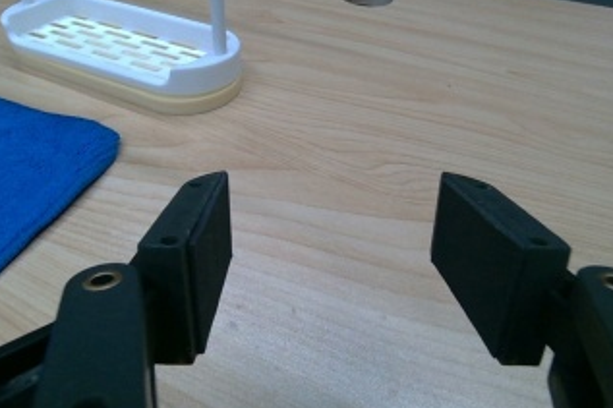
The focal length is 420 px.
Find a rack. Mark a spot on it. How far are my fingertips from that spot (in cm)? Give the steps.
Where the fingertips would meet: at (331, 221), depth: about 11.2 cm
Rack: at (122, 49), depth: about 27.0 cm
Ahead = object depth - fingertip depth = 27.0 - 11.2 = 15.8 cm
Right of the fingertips: about -12.2 cm
Down from the fingertips: about -10.0 cm
Total distance = sqrt(ahead^2 + right^2 + down^2) = sqrt(15.8^2 + (-12.2)^2 + (-10.0)^2) = 22.3 cm
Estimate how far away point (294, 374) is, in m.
0.139
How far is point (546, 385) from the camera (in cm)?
14.1
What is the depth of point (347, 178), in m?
0.209
